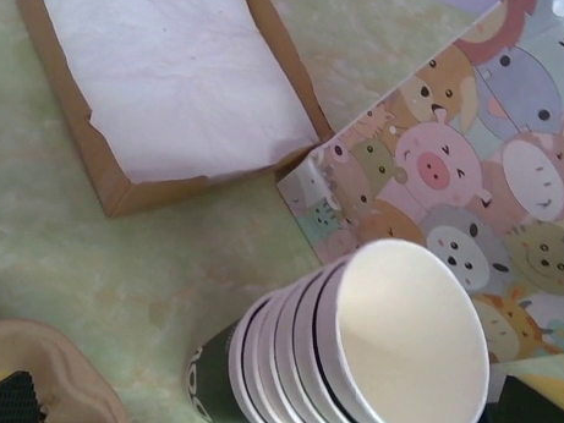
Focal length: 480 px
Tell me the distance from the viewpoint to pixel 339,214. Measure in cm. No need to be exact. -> 40
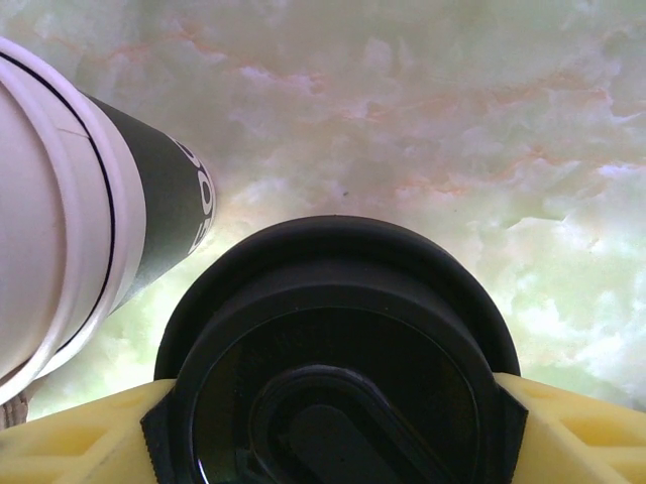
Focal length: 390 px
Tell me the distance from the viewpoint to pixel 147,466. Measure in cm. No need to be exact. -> 7
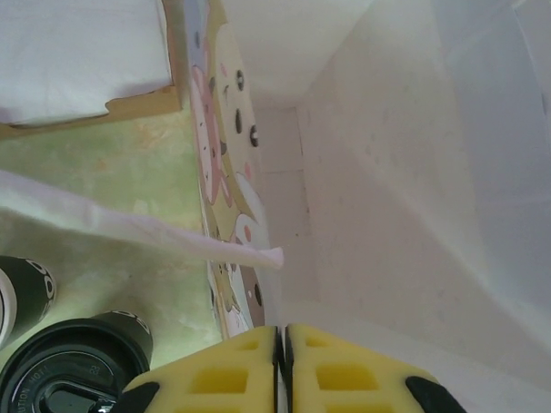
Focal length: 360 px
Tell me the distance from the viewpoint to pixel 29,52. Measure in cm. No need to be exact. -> 31
